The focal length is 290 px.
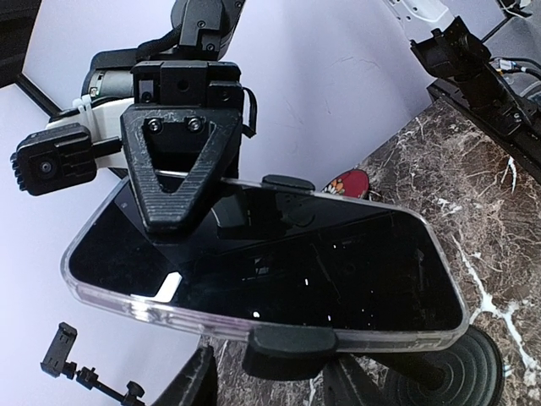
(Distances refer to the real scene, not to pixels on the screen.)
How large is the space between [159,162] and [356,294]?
11.8 cm

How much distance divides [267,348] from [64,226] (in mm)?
716

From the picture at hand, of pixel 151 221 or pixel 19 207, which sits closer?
pixel 151 221

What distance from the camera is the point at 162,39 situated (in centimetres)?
20.5

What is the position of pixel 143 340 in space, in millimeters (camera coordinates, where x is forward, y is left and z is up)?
(572, 273, -310)

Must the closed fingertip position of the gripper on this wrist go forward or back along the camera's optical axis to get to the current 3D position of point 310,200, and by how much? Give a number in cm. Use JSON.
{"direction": "forward", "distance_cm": 3.4}

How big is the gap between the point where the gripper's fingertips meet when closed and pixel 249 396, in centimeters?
35.8

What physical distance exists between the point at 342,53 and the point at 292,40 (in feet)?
0.356

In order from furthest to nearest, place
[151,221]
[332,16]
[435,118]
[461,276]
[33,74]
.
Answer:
1. [33,74]
2. [332,16]
3. [435,118]
4. [461,276]
5. [151,221]

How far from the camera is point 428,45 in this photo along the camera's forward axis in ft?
0.971

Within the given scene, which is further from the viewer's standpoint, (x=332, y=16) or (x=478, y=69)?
(x=332, y=16)

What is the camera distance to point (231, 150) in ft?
0.463

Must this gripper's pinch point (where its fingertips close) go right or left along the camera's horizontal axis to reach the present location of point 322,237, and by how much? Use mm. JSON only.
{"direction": "right", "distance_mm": 20}

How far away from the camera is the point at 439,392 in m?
0.172

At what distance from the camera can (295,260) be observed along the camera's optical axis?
100 mm

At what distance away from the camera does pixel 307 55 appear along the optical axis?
21.54 inches

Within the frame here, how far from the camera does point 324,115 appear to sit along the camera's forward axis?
61.6 centimetres

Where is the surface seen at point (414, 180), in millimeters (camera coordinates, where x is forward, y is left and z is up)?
(399, -229, 36)

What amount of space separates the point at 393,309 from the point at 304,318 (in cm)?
3.2

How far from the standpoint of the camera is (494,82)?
0.951ft

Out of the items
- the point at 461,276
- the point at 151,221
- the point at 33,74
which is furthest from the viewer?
the point at 33,74

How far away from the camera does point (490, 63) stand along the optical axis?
1.149 ft

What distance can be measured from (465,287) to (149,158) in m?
0.289

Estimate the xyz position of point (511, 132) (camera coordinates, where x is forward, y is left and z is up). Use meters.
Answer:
(0.265, -0.314, 0.091)

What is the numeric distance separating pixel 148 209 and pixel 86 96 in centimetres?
13.6

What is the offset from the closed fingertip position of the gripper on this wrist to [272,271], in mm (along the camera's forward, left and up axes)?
(2, -1, 32)

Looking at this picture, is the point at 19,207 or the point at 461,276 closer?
the point at 461,276
